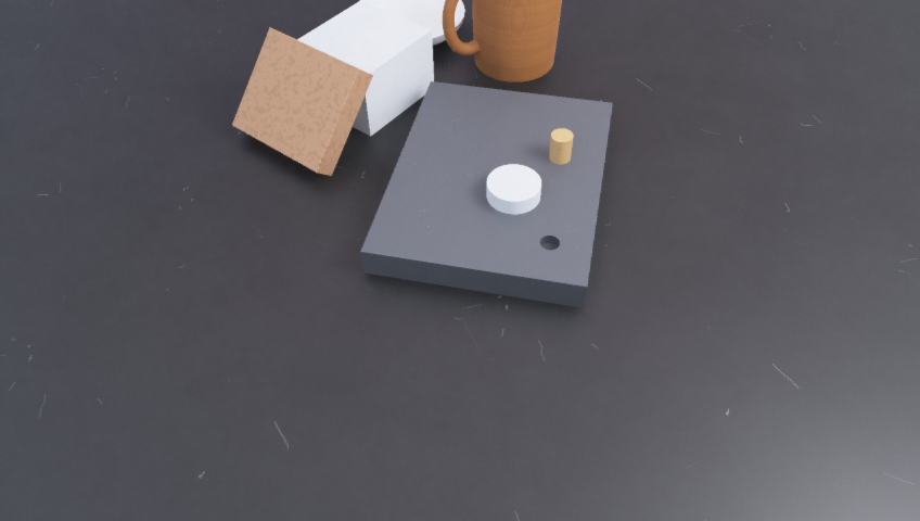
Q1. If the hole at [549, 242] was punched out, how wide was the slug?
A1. ~1.3 cm

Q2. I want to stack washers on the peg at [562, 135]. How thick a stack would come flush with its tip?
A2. ~2.0 cm

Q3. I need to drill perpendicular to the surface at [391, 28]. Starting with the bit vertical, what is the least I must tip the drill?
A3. ~0 degrees

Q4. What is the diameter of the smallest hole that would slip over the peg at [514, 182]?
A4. ~3.7 cm

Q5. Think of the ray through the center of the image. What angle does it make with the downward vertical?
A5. ~42 degrees

